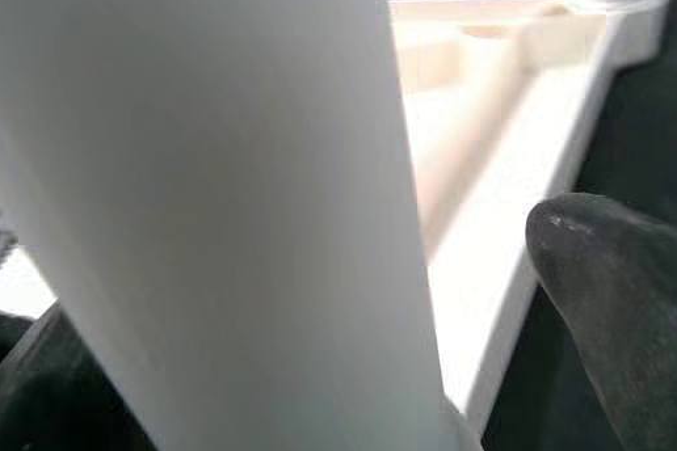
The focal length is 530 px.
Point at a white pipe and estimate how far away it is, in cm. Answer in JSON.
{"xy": [154, 47], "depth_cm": 4.6}
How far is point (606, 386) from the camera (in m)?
0.074
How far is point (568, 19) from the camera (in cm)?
38.5
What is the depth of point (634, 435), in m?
0.068
